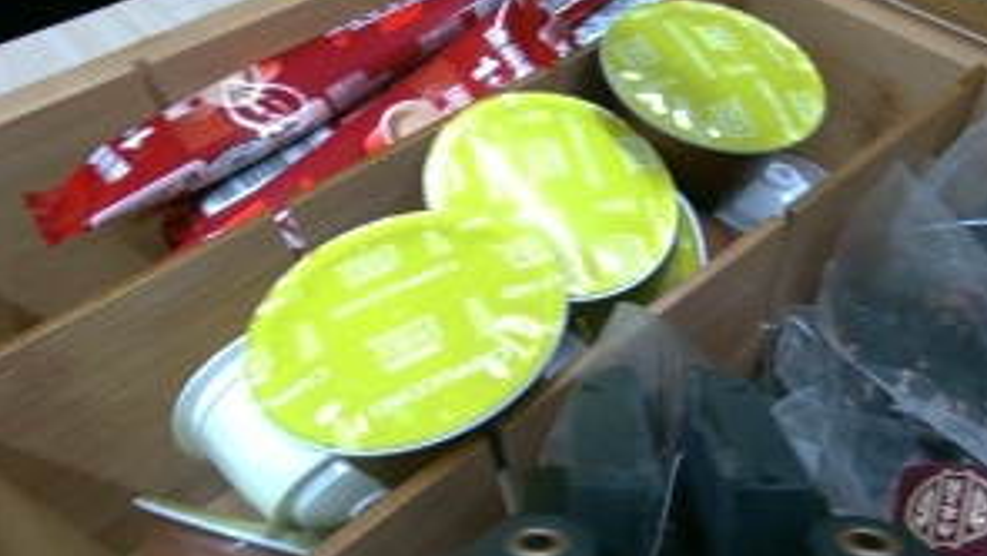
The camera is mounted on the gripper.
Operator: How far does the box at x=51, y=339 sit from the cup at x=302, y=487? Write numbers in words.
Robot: Five centimetres.
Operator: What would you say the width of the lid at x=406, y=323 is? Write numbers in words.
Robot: Five centimetres.
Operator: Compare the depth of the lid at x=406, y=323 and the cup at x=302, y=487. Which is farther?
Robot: The cup.
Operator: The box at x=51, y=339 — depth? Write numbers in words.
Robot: Thirteen centimetres.
